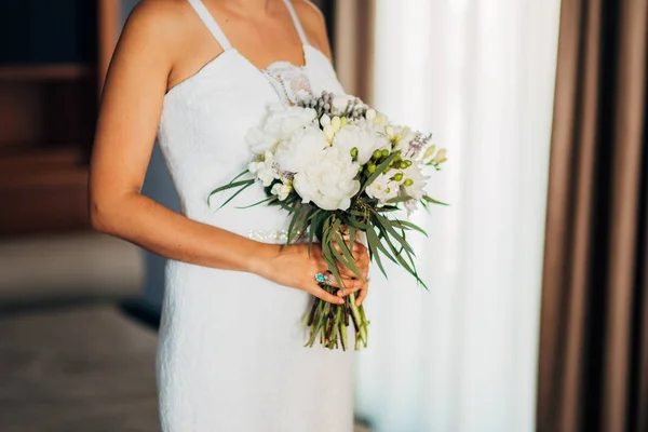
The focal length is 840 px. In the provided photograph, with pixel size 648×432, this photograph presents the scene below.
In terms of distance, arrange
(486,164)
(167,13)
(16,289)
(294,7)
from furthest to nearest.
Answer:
(16,289), (486,164), (294,7), (167,13)

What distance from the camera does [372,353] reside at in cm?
330

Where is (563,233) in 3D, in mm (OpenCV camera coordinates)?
(646, 48, 2275)

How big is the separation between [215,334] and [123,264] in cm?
293

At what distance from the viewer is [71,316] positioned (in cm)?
425

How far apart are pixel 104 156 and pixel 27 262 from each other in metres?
2.91

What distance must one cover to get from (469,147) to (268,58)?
114 centimetres

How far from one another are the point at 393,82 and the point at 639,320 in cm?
128

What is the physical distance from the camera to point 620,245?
2.10 metres

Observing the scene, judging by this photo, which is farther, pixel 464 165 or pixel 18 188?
pixel 18 188

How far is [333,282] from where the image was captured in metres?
1.67

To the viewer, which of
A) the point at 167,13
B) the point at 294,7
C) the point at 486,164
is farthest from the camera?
the point at 486,164

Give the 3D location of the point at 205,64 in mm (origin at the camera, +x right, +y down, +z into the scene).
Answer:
(-233, -300, 1663)

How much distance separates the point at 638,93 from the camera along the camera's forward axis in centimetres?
204

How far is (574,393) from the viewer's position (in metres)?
2.27

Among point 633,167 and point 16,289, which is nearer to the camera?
point 633,167

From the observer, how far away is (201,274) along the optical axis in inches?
67.4

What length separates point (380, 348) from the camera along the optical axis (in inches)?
128

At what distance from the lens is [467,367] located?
9.43ft

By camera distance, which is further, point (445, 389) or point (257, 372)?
point (445, 389)

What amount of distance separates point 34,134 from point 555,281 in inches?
132

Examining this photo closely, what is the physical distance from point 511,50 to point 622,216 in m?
0.74

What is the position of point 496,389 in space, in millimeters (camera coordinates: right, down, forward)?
(576, 580, 2818)
